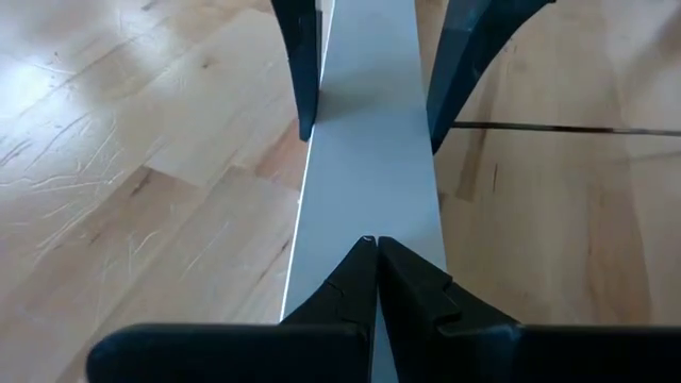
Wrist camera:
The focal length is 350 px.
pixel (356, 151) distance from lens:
13.8 cm.
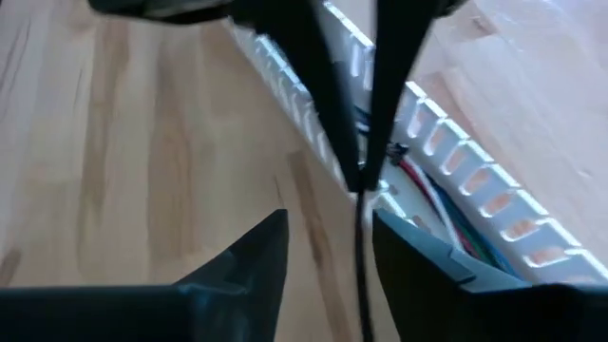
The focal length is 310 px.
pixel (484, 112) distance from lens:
19.5 cm.
